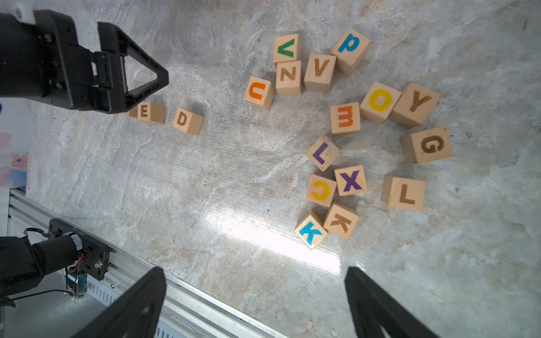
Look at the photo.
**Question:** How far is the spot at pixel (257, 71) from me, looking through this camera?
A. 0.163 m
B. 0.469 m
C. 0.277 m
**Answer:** C. 0.277 m

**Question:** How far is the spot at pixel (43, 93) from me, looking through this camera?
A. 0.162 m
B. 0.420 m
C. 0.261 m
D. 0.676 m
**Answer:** A. 0.162 m

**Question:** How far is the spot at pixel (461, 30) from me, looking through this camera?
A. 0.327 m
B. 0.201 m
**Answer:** B. 0.201 m

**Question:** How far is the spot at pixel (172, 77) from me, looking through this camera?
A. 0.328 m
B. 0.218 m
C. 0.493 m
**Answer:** A. 0.328 m

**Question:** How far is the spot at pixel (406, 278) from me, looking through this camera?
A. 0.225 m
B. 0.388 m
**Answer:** A. 0.225 m

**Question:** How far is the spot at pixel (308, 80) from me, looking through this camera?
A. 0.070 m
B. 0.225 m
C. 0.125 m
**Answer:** B. 0.225 m

